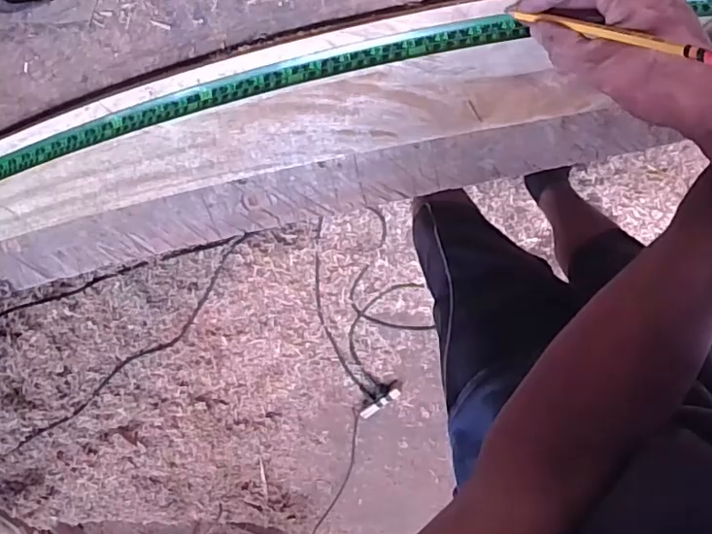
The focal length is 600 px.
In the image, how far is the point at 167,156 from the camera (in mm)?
513

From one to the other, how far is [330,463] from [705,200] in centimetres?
158.9

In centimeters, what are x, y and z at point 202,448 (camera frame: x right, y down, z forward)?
(-45.3, 48.5, 155.4)

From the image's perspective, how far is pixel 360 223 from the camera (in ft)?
4.54

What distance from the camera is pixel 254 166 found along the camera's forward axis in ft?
1.67

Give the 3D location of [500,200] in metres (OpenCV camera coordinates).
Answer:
(0.315, -0.144, 1.266)

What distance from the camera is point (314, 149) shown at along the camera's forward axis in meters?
0.49

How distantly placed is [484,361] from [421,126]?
294mm

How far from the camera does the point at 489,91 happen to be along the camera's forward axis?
43.4 cm

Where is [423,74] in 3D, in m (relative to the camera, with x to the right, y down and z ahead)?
(0.047, -0.145, 0.434)

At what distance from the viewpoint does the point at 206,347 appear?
1419 mm

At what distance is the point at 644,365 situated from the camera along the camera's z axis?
0.31 m

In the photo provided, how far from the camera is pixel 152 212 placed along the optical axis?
585 millimetres

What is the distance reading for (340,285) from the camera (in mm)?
1452
